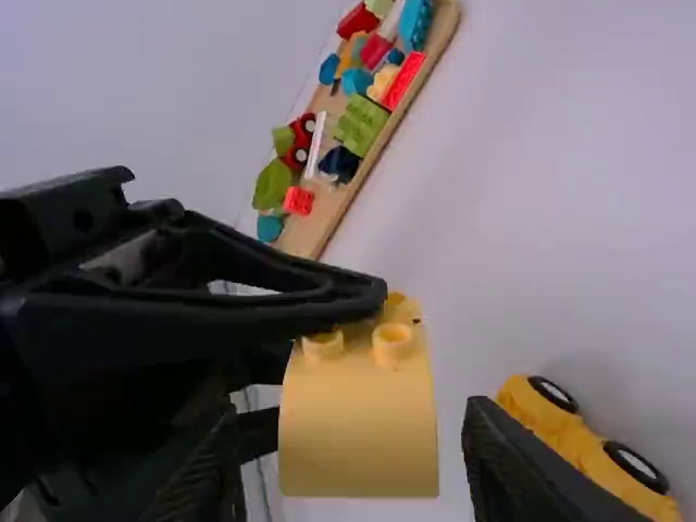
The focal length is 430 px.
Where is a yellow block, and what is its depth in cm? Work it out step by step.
Location: (359, 421)
Opposite edges: (358, 323), (358, 496)
Apparent size = 496 − 323 = 173 px
Real size ≈ 3.7 cm
Depth = focal length × real size / apparent size = 430 × 3.7 / 173 = 9.2 cm
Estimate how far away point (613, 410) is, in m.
0.22
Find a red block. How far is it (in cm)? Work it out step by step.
Location: (298, 201)
Opposite edges: (285, 196), (311, 204)
Apparent size = √((311 − 285)² + (204 − 196)²) = 27 px
Real size ≈ 3.6 cm
Depth = focal length × real size / apparent size = 430 × 3.6 / 27 = 57.3 cm
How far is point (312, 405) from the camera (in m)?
0.09
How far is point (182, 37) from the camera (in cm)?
69.2
